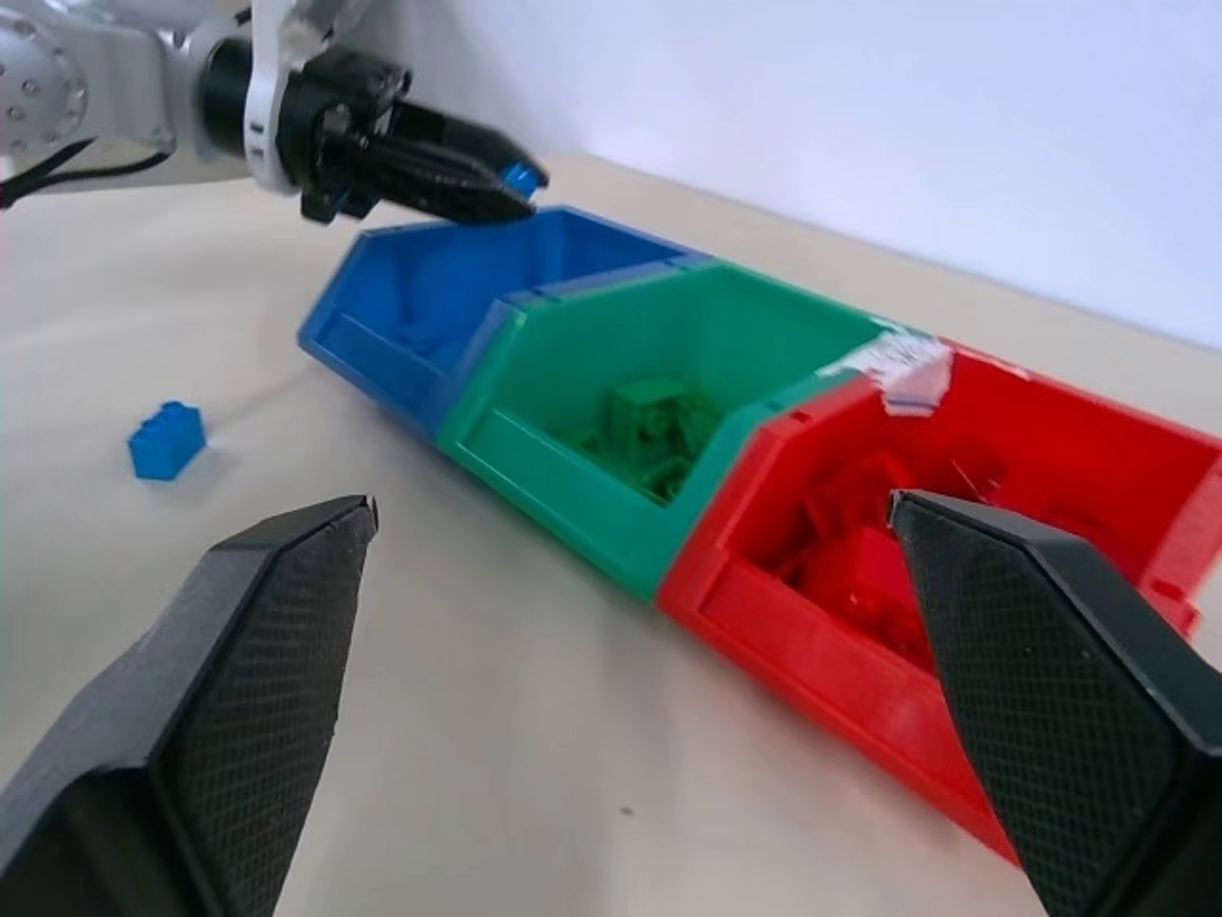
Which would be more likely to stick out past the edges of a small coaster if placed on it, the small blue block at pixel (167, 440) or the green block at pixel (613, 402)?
The green block

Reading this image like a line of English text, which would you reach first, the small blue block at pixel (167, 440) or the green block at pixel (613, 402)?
The small blue block

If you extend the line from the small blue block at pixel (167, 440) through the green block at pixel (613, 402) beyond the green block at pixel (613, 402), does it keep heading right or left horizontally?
Right

